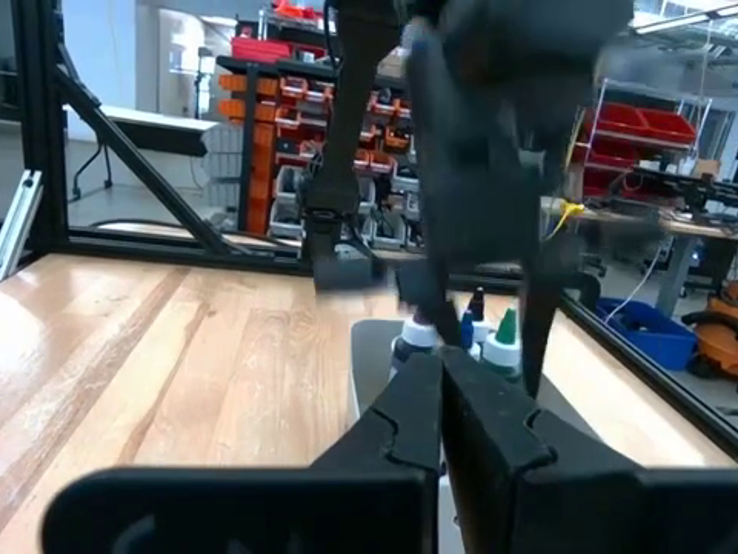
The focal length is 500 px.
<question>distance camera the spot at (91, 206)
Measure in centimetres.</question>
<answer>341.5 centimetres</answer>
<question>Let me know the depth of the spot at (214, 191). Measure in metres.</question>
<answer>2.769 metres</answer>
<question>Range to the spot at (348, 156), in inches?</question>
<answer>25.7 inches</answer>
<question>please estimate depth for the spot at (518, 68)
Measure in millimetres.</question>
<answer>203 millimetres</answer>
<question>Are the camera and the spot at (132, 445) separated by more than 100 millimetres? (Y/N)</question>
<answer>Y</answer>
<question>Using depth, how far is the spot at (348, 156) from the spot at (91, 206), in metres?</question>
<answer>3.336 metres</answer>
